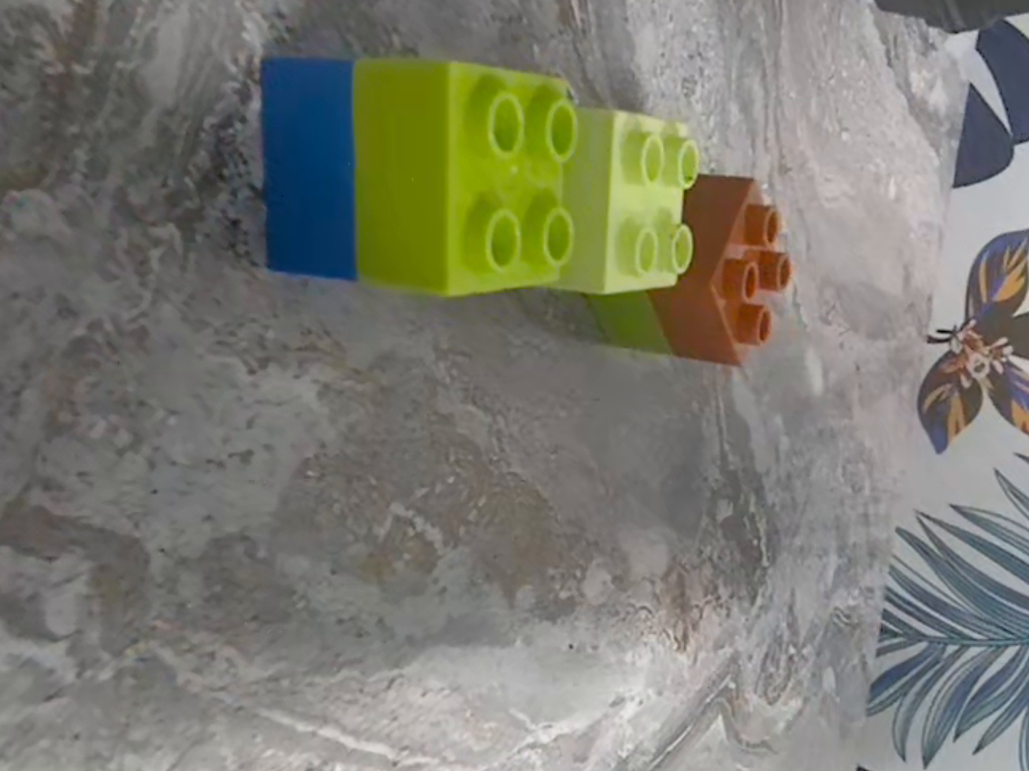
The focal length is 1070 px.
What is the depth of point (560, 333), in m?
0.261
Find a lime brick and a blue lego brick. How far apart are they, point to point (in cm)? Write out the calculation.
Lime brick: at (469, 135), depth ≈ 15.9 cm
Blue lego brick: at (310, 89), depth ≈ 16.5 cm
Gap across the image ≈ 2.7 cm
Depth gap = 16.5 − 15.9 = 0.6 cm
Straight-line distance = √(gap across the image² + depth gap²) = √(2.7² + 0.6²) = 2.8 cm
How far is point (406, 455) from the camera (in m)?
0.217
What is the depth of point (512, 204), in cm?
17.0
